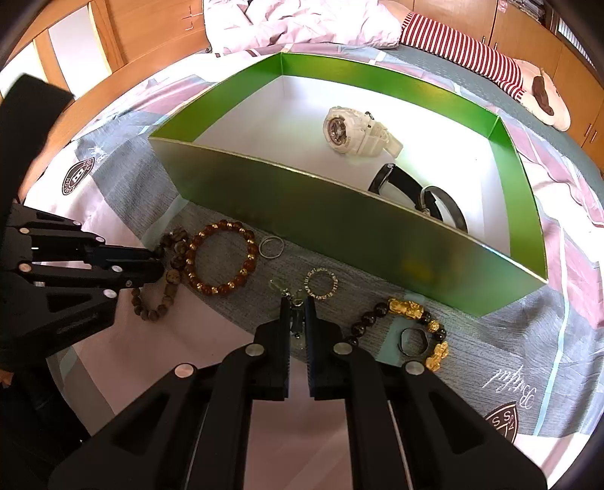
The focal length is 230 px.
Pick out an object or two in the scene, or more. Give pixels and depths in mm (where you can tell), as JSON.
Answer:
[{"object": "small charm chain", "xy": [293, 302]}, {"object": "green box", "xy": [340, 222], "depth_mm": 118}, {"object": "brown bead bracelet", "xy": [169, 278]}]

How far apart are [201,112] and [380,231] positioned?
17.4cm

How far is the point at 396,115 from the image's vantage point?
22.2 cm

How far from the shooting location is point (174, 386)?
0.186ft

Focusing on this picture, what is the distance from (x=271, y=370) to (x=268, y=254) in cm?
9.7

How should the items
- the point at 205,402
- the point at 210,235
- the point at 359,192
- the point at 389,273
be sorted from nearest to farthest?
the point at 205,402
the point at 359,192
the point at 389,273
the point at 210,235

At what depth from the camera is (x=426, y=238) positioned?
0.312 ft

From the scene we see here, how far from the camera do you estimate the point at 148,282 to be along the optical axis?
0.14 metres

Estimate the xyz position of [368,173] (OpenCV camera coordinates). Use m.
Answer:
(0.063, -0.065, 0.196)

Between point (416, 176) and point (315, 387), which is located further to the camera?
point (416, 176)

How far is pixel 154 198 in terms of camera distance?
7.71 inches

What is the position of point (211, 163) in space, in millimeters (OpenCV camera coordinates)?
(-51, -48, 124)

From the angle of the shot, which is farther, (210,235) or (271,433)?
(210,235)

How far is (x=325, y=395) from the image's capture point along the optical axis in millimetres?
67

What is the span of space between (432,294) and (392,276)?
0.104 ft

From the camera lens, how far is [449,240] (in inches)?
3.46

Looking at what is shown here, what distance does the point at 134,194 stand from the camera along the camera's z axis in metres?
0.20

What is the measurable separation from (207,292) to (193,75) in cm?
44.2
